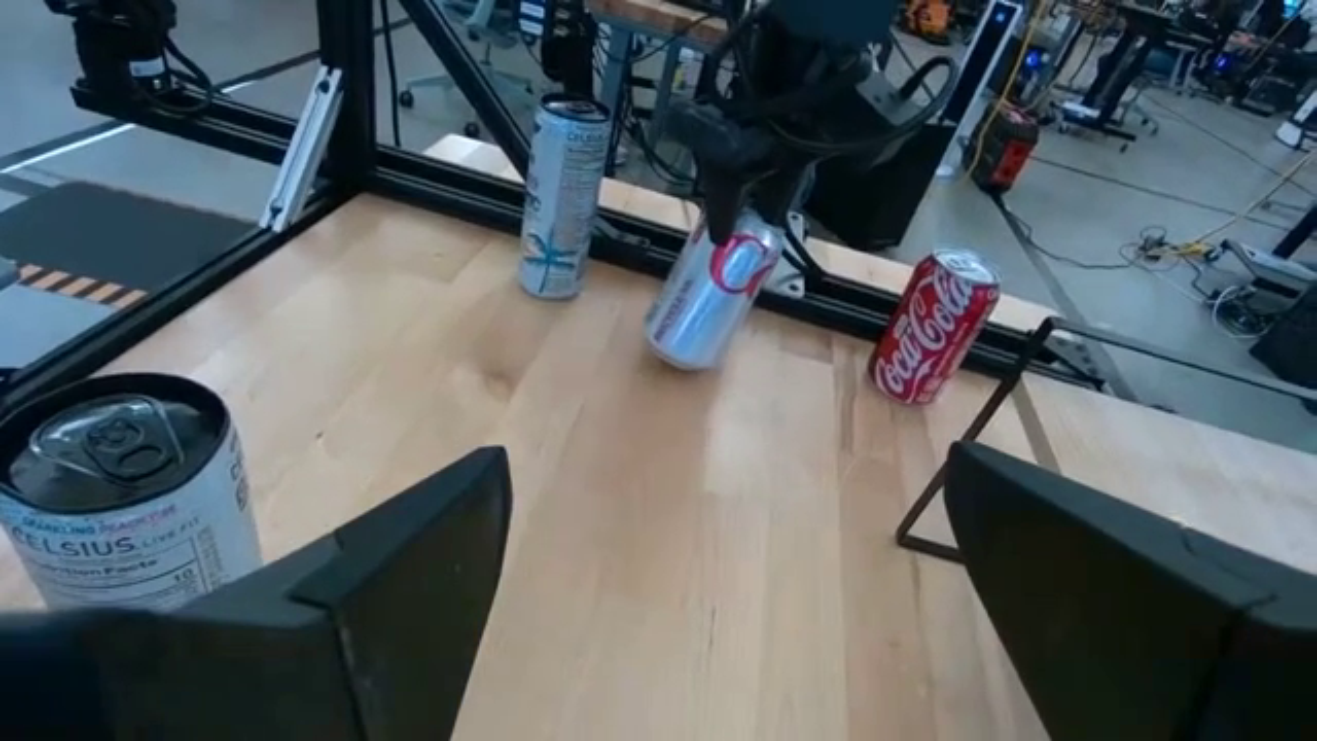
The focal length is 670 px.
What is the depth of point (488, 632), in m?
0.33
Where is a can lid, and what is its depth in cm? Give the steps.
Location: (962, 260)
Edge pixels: (935, 249), (998, 280)
Span in pixels = √((998 − 935)² + (280 − 249)²) = 70 px
Physical span ≈ 5.1 cm
Depth = focal length × physical span ÷ span in pixels = 670 × 5.1 ÷ 70 = 48.8 cm
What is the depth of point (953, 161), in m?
3.81
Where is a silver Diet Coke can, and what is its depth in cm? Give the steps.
Location: (721, 270)
Edge pixels: (669, 360), (753, 212)
Span in pixels = √((753 − 669)² + (360 − 212)²) = 170 px
Physical span ≈ 12.2 cm
Depth = focal length × physical span ÷ span in pixels = 670 × 12.2 ÷ 170 = 48.1 cm
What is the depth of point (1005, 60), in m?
3.65
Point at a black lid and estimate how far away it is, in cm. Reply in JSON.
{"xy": [108, 443], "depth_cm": 18.3}
